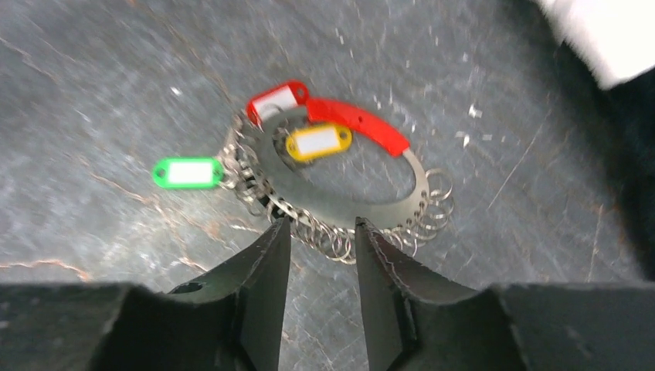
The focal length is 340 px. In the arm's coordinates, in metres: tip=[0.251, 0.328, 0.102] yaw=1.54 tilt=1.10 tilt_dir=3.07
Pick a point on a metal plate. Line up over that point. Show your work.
Metal plate: pixel (333, 209)
Where the gripper would land: (312, 236)
Gap right in the image ≈ 0.014 m
Gap up in the image ≈ 0.018 m
Image right, in the arm's axes = (cos(yaw), sin(yaw)) = (cos(1.54), sin(1.54)) = (0.031, 1.000)
Image up, in the arm's axes = (-sin(yaw), cos(yaw)) = (-1.000, 0.031)
Move = gap right × image right + gap up × image up = 0.014 × (0.031, 1.000) + 0.018 × (-1.000, 0.031) = (-0.018, 0.015) m
Goal = tip + move = (0.251, 0.328) + (-0.018, 0.015) = (0.233, 0.343) m
Distance to move = √((-0.018)² + 0.015²) = 0.023 m
Lined up already (within 0.02 m)? 0.023 ≥ 0.02, so no
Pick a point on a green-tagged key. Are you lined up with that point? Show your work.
Green-tagged key: pixel (181, 173)
Where the gripper would land: (312, 236)
Gap right in the image ≈ -0.092 m
Gap up in the image ≈ 0.041 m
Image right, in the arm's axes = (cos(yaw), sin(yaw)) = (cos(1.54), sin(1.54)) = (0.031, 1.000)
Image up, in the arm's axes = (-sin(yaw), cos(yaw)) = (-1.000, 0.031)
Move = gap right × image right + gap up × image up = -0.092 × (0.031, 1.000) + 0.041 × (-1.000, 0.031) = (-0.044, -0.091) m
Goal = tip + move = (0.251, 0.328) + (-0.044, -0.091) = (0.207, 0.237) m
Distance to move = √((-0.044)² + (-0.091)²) = 0.101 m
Lined up (within 0.02 m)? 0.101 ≥ 0.02, so no
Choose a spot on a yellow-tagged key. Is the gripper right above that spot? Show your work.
Yellow-tagged key: pixel (314, 142)
Where the gripper would land: (312, 236)
Gap right in the image ≈ 0.000 m
Gap up in the image ≈ 0.066 m
Image right, in the arm's axes = (cos(yaw), sin(yaw)) = (cos(1.54), sin(1.54)) = (0.031, 1.000)
Image up, in the arm's axes = (-sin(yaw), cos(yaw)) = (-1.000, 0.031)
Move = gap right × image right + gap up × image up = 0.000 × (0.031, 1.000) + 0.066 × (-1.000, 0.031) = (-0.066, 0.002) m
Goal = tip + move = (0.251, 0.328) + (-0.066, 0.002) = (0.185, 0.330) m
Distance to move = √((-0.066)² + 0.002²) = 0.066 m
Lined up (within 0.02 m)? 0.066 ≥ 0.02, so no
